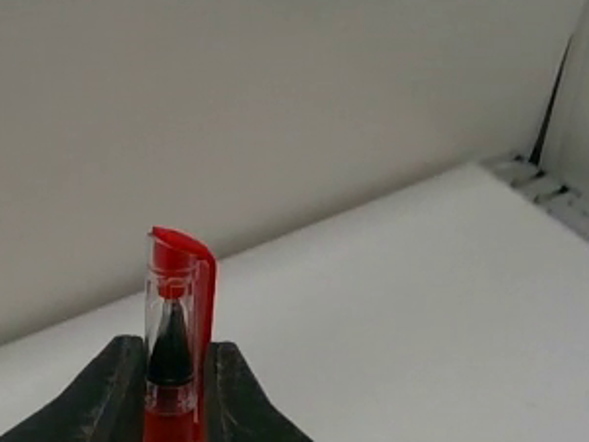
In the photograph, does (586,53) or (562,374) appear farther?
(586,53)

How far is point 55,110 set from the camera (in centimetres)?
48.4

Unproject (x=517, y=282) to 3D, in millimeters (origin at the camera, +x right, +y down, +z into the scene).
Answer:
(184, 52, 662)

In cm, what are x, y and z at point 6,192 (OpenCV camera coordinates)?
(-19.2, -1.9, 49.5)

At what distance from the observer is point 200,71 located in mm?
538

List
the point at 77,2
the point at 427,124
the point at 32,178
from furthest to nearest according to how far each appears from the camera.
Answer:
1. the point at 427,124
2. the point at 32,178
3. the point at 77,2

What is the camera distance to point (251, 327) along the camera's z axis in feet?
1.964

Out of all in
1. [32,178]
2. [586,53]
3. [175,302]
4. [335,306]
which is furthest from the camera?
[586,53]

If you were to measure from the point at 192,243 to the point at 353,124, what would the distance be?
0.544m

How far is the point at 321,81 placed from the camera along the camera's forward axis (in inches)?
24.30

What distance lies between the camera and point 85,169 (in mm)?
524

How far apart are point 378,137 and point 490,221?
0.422 feet

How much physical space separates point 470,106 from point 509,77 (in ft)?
0.162

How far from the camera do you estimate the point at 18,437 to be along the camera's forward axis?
0.295 feet

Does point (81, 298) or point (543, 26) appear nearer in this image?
point (81, 298)

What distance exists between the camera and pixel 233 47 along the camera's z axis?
1.784 ft

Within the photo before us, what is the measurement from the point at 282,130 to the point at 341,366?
0.193m

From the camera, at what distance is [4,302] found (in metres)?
0.548

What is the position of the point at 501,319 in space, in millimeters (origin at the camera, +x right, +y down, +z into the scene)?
(163, 79, 627)

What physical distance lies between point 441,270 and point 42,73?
14.56 inches

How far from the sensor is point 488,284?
657 millimetres

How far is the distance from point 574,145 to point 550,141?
0.027 meters

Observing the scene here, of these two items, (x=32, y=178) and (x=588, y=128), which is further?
(x=588, y=128)
